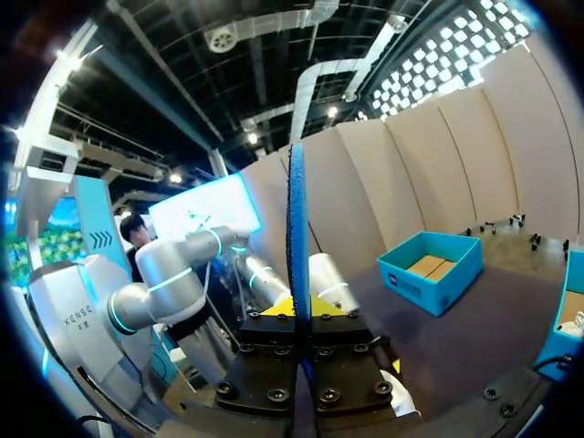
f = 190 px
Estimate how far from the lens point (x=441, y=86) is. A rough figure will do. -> 2.6 metres.
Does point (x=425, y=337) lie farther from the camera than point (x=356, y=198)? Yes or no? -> No.
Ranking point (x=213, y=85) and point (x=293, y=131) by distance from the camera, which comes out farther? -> Point (x=293, y=131).
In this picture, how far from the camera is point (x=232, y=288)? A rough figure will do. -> 2.1 metres.
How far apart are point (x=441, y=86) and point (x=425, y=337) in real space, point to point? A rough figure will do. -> 4.9 metres.
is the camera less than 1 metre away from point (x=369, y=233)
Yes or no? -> No.
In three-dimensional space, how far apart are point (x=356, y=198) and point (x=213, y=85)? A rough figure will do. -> 4.0 metres.
